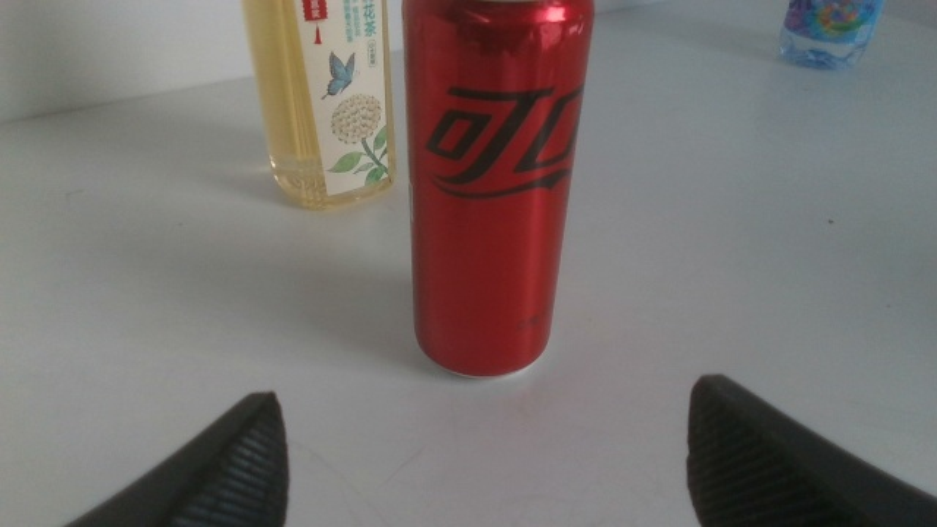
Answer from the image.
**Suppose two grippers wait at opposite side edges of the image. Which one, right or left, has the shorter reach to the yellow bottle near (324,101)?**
Left

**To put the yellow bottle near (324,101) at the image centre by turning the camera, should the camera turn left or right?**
Left

